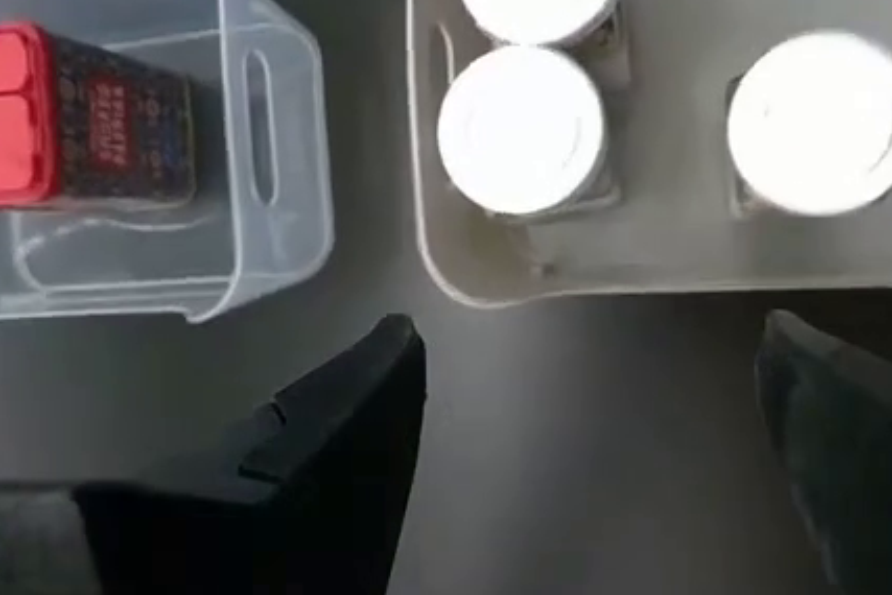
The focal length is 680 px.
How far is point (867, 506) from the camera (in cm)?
7.7
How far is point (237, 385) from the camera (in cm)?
32.6
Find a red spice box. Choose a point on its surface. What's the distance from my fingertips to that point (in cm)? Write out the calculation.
Where the fingertips would meet: pixel (589, 350), depth ≈ 11.0 cm
Red spice box: pixel (63, 120), depth ≈ 25.4 cm
Forward = object depth - fingertip depth = 25.4 - 11.0 = 14.4 cm
Right of the fingertips ≈ -18.6 cm
Down from the fingertips ≈ -6.2 cm
Straight-line distance = sqrt(forward^2 + right^2 + down^2) = sqrt(14.4^2 + (-18.6)^2 + (-6.2)^2) = 24.3 cm
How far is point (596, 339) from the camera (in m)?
0.295
